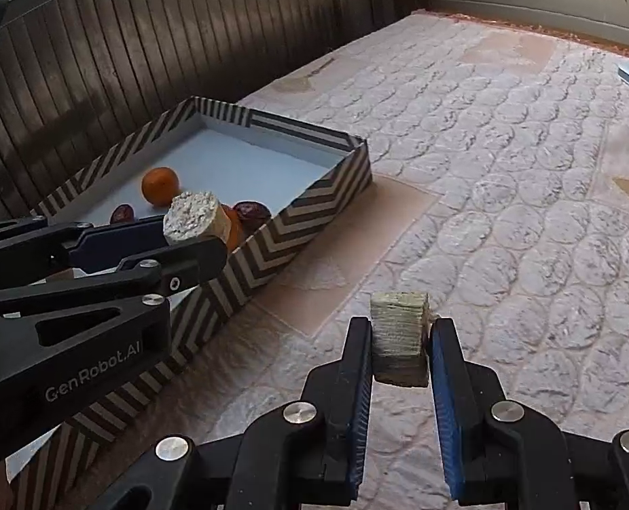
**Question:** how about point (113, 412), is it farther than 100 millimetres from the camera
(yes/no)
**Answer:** Yes.

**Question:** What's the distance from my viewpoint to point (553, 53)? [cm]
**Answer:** I'd estimate 42.3 centimetres.

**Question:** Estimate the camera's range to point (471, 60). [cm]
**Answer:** Point (471, 60) sits about 43.6 centimetres away.

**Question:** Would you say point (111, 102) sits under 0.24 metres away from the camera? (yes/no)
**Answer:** No.

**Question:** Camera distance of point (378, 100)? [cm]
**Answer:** Its depth is about 39.1 centimetres.

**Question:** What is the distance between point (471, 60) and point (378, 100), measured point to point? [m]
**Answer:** About 0.153 metres apart.

